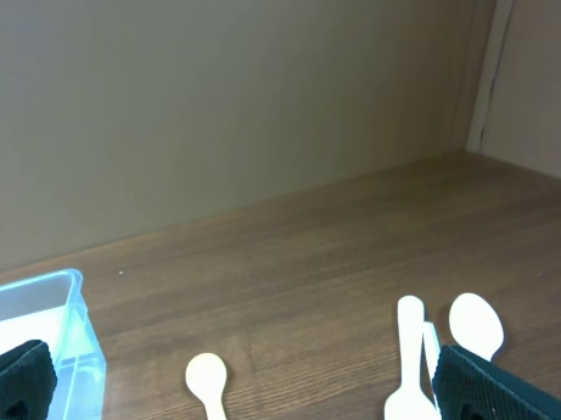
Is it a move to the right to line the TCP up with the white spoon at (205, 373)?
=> no
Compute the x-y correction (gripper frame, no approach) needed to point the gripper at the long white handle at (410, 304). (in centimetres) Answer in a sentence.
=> In the tool frame, pointing the fingers straight at the long white handle at (410, 304) calls for a shift of 15.5 cm right and 15.5 cm down.
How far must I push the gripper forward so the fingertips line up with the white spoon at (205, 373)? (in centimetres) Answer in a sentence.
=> For the fingertips to be even with the white spoon at (205, 373), the arm must advance 18.1 cm.
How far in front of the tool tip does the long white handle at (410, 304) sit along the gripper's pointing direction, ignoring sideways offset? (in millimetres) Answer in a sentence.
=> Moving straight along its axis, the tool tip reaches the level of the long white handle at (410, 304) after 230 mm.
